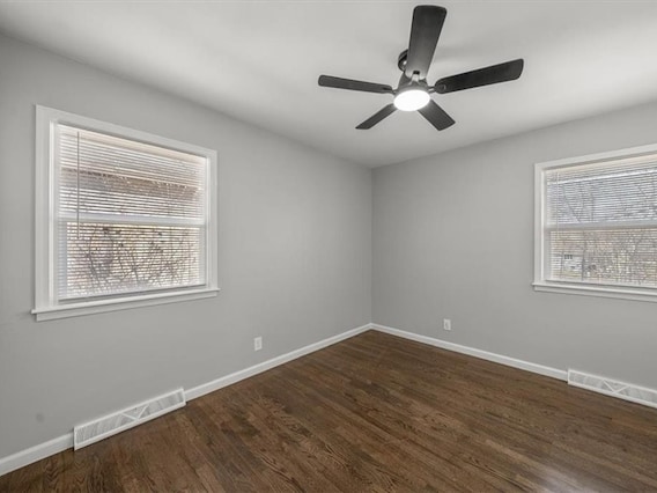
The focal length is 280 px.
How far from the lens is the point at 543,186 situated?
2768 mm

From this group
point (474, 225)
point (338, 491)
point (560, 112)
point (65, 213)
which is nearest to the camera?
point (338, 491)

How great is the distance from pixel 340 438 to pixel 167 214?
216 centimetres

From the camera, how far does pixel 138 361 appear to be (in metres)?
2.23

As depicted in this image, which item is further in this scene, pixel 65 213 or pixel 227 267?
pixel 227 267

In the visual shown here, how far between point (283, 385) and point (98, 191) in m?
2.17

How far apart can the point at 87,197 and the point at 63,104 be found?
0.60 m

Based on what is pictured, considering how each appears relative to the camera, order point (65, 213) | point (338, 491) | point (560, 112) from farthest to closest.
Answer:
point (560, 112) → point (65, 213) → point (338, 491)

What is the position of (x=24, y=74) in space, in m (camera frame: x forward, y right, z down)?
(1.82, -1.83, -1.04)

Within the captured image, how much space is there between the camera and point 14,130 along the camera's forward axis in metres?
1.78

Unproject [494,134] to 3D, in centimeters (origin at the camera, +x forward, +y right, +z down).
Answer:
(296, 181, -121)

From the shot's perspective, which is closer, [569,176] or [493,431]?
[493,431]

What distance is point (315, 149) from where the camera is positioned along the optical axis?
11.7 feet

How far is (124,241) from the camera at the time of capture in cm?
218

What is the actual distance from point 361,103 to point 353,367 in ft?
8.56

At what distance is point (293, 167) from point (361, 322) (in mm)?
2441

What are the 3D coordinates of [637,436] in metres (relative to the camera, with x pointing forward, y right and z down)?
(1.83, 2.15, 1.32)

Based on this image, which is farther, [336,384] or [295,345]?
[295,345]

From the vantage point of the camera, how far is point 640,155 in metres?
2.28

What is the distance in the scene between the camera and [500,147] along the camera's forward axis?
10.0 feet

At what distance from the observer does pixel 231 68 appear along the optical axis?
79.6 inches

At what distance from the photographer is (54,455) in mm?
1882

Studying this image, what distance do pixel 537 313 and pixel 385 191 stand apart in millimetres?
2432
